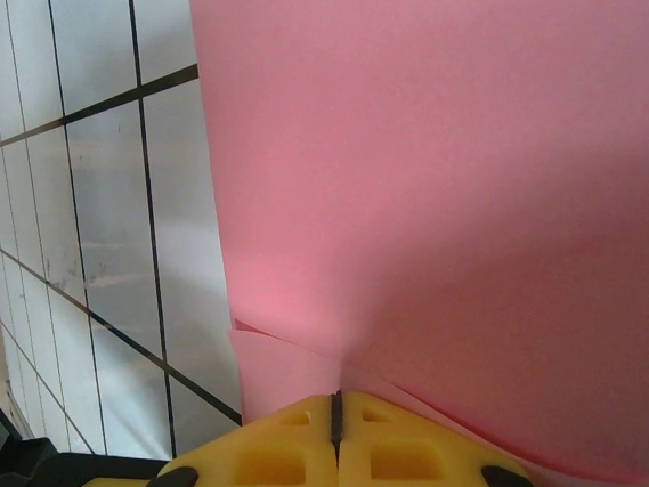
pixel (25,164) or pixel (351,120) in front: pixel (351,120)
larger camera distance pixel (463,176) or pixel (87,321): pixel (87,321)
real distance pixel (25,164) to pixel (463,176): 33.4 centimetres
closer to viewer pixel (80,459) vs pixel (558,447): pixel (558,447)
